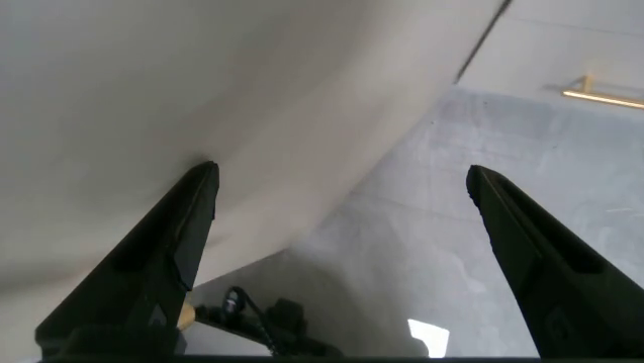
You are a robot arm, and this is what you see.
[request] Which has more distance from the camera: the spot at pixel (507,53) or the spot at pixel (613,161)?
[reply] spot at pixel (613,161)
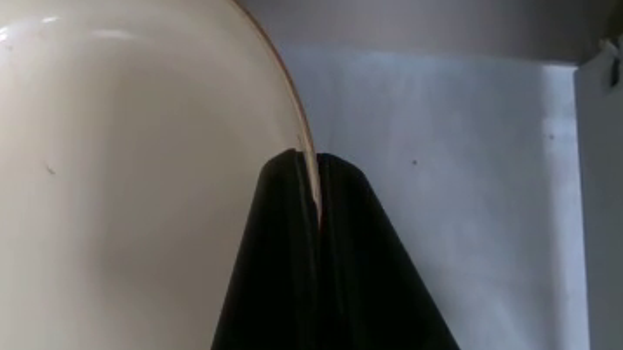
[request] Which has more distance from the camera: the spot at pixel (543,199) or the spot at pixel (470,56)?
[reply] spot at pixel (543,199)
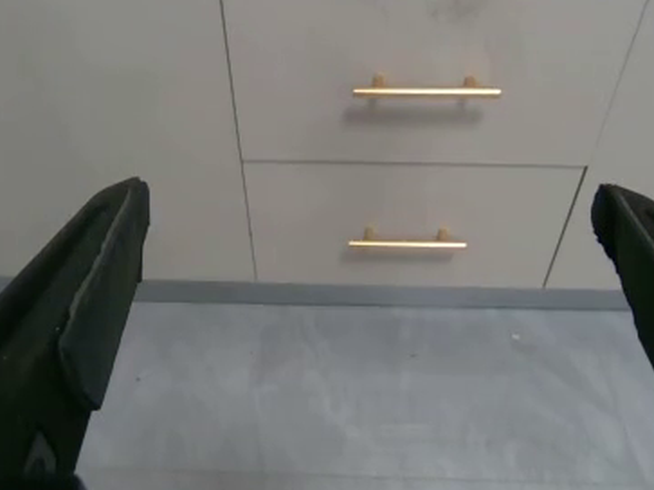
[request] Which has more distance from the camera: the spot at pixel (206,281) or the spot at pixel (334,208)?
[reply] spot at pixel (206,281)
